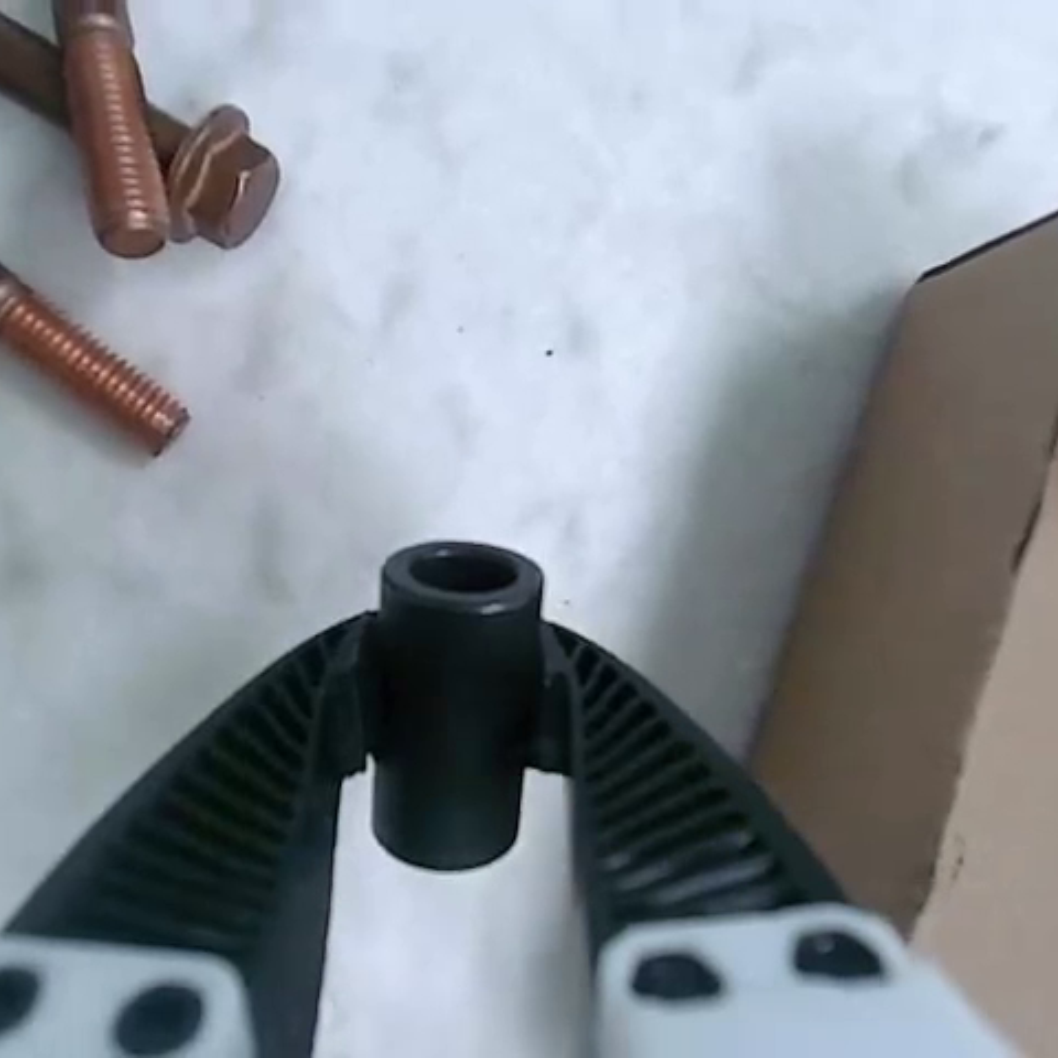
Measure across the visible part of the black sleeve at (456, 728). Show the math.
Actual size ≈ 4.2 cm
Endpoints: (456, 543), (456, 869)
Size in the image = 869 − 543 = 326 px
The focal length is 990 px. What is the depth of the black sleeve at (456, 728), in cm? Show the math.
Distance = focal length × actual size ÷ size in the image = 990 × 4.2 ÷ 326 = 12.8 cm
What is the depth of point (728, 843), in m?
0.093
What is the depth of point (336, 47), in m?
0.168
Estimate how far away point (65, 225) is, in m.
0.158
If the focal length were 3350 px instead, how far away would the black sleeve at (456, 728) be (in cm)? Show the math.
Distance = focal length × actual size ÷ size in the image = 3350 × 4.2 ÷ 326 = 43.2 cm
